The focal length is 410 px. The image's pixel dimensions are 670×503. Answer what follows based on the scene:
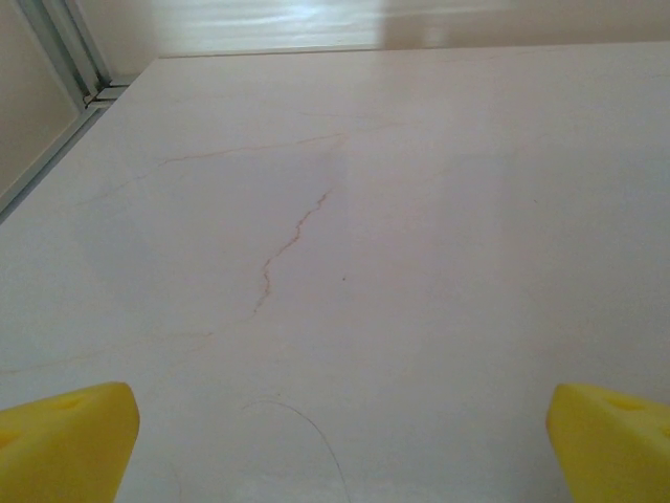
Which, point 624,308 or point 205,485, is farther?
point 624,308

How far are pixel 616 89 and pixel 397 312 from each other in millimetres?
286

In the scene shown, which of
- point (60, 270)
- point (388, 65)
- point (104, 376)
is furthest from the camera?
point (388, 65)

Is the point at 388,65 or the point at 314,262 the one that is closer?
the point at 314,262

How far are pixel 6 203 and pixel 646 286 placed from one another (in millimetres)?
413

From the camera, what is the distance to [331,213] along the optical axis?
24.9 cm

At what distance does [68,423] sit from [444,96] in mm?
338

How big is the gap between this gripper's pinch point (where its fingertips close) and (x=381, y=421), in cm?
7.8

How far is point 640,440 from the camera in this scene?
2.61 inches

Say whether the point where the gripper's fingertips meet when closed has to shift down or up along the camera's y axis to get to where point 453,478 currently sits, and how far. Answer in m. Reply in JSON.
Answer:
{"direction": "down", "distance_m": 0.047}

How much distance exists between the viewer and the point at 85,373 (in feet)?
0.606

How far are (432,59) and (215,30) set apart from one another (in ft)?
0.720

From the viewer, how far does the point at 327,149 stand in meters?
0.296

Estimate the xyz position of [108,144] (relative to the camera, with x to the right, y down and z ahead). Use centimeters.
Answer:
(-17.9, -8.4, 32.2)

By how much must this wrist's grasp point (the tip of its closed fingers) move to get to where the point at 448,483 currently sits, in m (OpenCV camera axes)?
(0.039, 0.048, 0.052)

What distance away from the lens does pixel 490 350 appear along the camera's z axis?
18.0 centimetres

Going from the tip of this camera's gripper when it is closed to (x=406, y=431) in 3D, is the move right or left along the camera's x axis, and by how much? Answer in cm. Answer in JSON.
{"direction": "right", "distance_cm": 2.6}

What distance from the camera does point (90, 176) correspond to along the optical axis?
29.2 cm

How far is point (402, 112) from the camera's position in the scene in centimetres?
32.5

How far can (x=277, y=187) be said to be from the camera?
270 mm

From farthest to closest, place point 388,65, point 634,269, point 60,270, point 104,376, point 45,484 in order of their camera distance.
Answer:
point 388,65, point 60,270, point 634,269, point 104,376, point 45,484

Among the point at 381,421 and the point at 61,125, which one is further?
the point at 61,125

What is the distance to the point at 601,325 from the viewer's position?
18.5 cm

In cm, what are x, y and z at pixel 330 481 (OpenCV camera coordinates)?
(-0.2, 8.4, 14.9)

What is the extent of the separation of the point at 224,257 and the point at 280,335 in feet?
0.206

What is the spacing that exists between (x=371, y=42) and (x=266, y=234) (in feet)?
0.895

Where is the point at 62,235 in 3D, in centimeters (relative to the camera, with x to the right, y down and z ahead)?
(-16.8, -1.0, 25.1)
